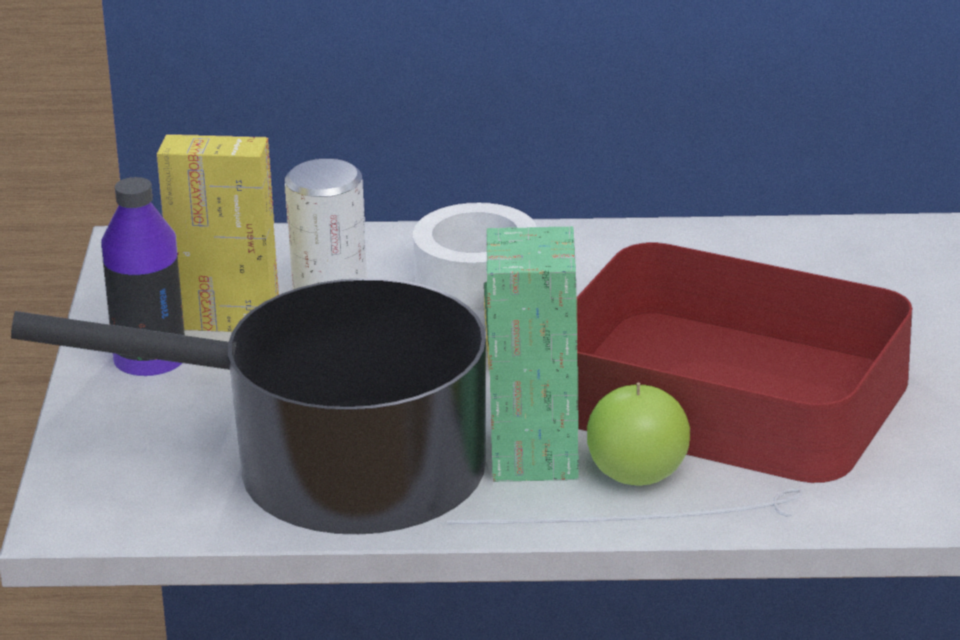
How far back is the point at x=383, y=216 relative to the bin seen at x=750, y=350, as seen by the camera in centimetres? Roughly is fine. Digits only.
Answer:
48
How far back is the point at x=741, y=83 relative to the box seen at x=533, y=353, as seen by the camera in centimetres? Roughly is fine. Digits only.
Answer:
61
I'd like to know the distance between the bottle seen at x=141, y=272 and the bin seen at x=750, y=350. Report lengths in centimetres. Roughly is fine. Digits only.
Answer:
51
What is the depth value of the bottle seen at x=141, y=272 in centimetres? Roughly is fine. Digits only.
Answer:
234
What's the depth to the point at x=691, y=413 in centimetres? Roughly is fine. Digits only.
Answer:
224
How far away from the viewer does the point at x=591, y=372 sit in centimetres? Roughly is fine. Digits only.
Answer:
226
